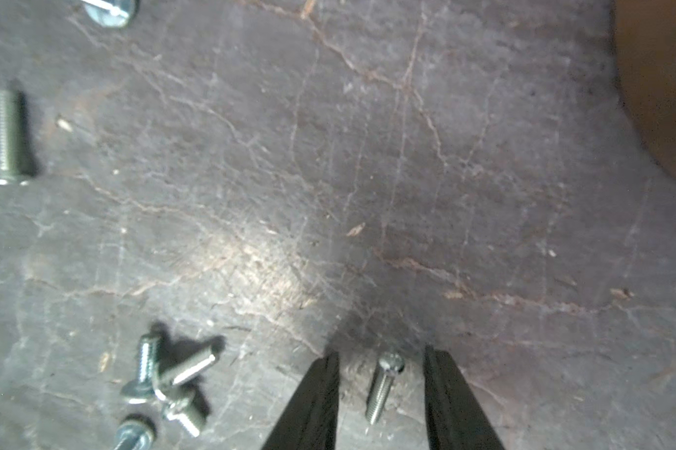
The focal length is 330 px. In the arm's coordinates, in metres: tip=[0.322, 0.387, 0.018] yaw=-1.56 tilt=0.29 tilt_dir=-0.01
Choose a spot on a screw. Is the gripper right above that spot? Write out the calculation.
Screw: at (390, 365)
Where the gripper would land: (384, 370)
Offset right in the image ~ 0.002 m
Offset up in the image ~ 0.002 m
Image right, in the arm's axes = (cos(yaw), sin(yaw)) = (cos(-1.56), sin(-1.56)) = (0.011, -1.000)
Image up, in the arm's axes = (-sin(yaw), cos(yaw)) = (1.000, 0.011)
Move = offset right * image right + offset up * image up = 0.002 * (0.011, -1.000) + 0.002 * (1.000, 0.011) = (0.002, -0.002) m
New position = tip + move = (0.322, 0.387) + (0.002, -0.002) = (0.324, 0.385) m
Length of the move = sqrt(0.002**2 + (-0.002)**2) = 0.003 m
Lined up (within 0.02 m)? 0.003 < 0.02, so yes
